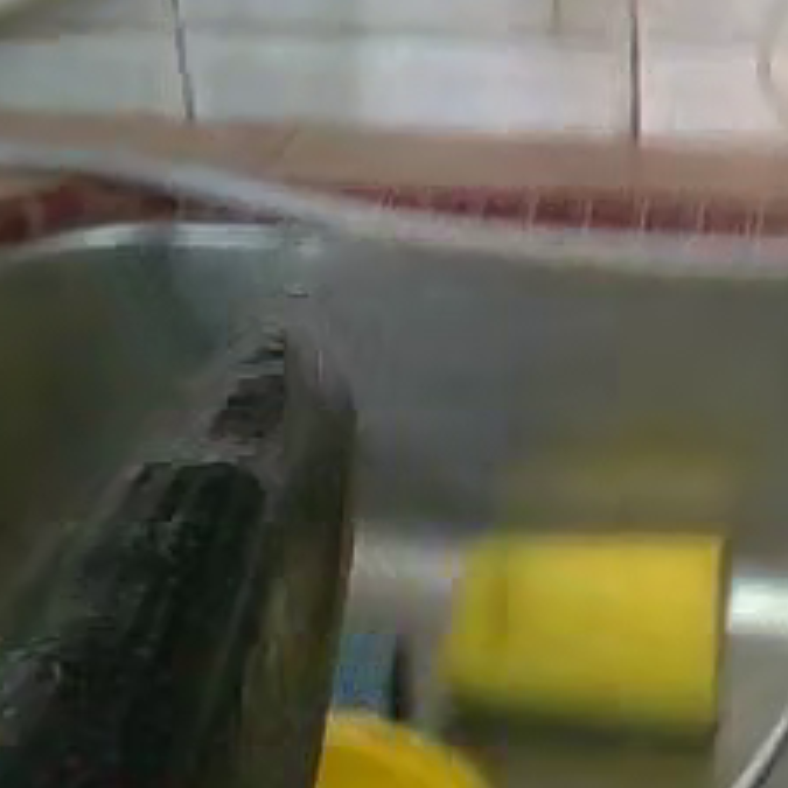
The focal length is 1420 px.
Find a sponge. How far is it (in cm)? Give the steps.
Position in the image: (583, 632)
Edges: (452, 622), (718, 637)
Size in the image = √((718 − 452)² + (637 − 622)²) = 266 px
True size ≈ 9.1 cm
Distance = focal length × true size ÷ size in the image = 1420 × 9.1 ÷ 266 = 48.6 cm
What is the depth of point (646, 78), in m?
0.535
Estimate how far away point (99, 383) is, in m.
0.523
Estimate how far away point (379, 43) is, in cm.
55.6
